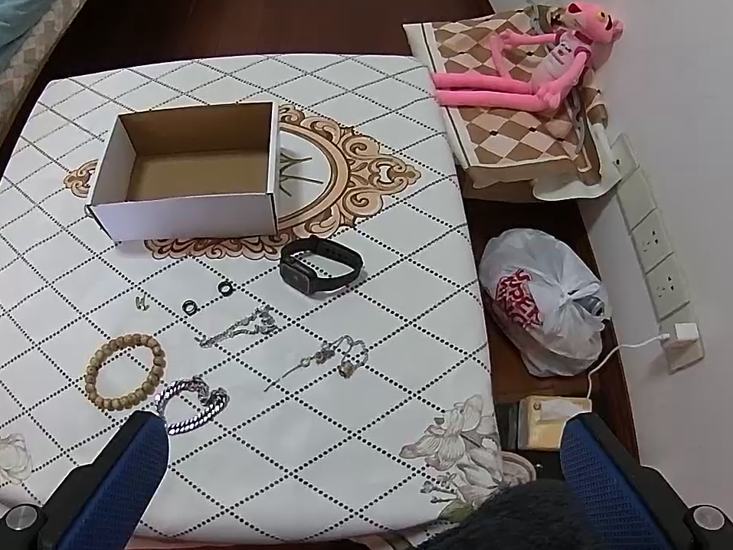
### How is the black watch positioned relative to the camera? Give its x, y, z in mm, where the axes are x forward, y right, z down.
(417, -56, -3)

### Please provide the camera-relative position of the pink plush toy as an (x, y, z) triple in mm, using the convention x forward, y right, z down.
(729, 421, -478)

